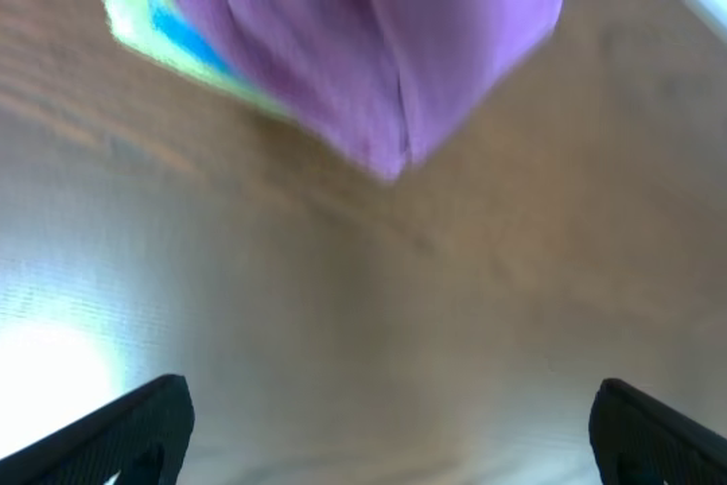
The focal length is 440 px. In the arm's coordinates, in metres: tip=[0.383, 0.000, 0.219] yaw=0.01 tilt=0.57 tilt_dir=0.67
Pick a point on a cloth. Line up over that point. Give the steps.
Cloth: at (378, 68)
Where the gripper would land: (234, 254)
Gap right in the image ≈ 0.061 m
Gap up in the image ≈ 0.109 m
Image right, in the arm's axes = (cos(yaw), sin(yaw)) = (cos(0.01), sin(0.01)) = (1.000, 0.010)
Image up, in the arm's axes = (-sin(yaw), cos(yaw)) = (-0.010, 1.000)
Move = gap right × image right + gap up × image up = 0.061 × (1.000, 0.010) + 0.109 × (-0.010, 1.000) = (0.060, 0.110) m
Target = tip + move = (0.383, 0.000) + (0.060, 0.110) = (0.443, 0.110) m
Distance to move = √(0.060² + 0.110²) = 0.125 m
Already lined up (within 0.02 m)? 0.125 ≥ 0.02, so no
